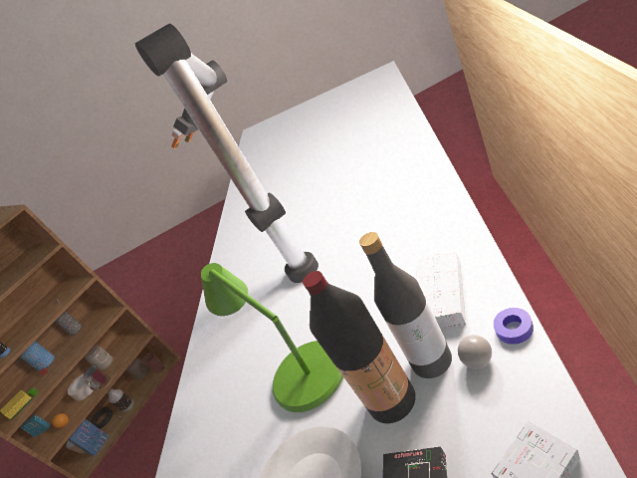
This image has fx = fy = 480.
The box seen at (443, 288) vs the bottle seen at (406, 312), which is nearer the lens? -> the bottle
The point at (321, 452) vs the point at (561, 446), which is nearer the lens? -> the point at (561, 446)
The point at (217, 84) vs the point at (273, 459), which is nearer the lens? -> the point at (273, 459)
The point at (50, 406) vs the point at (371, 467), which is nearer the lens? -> the point at (371, 467)
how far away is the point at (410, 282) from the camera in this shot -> 72.1 cm
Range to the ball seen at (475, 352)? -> 75.6 cm
